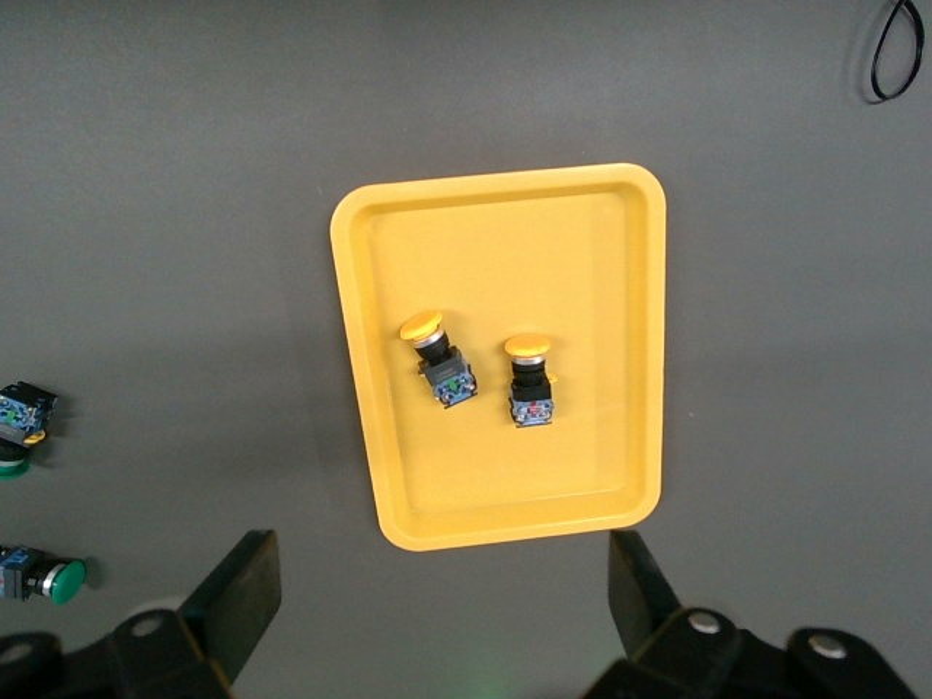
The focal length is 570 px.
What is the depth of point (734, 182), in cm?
47.4
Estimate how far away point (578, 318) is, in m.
0.501
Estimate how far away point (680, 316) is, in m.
0.508
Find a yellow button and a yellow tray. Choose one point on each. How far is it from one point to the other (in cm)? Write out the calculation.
Yellow button: at (423, 326), depth ≈ 45.6 cm
Yellow tray: at (555, 254), depth ≈ 48.2 cm
Difference in the image plane ≈ 12.8 cm
Depth difference = 48.2 − 45.6 = 2.6 cm
Distance = √(difference in the image plane² + depth difference²) = √(12.8² + 2.6²) = 13.1 cm
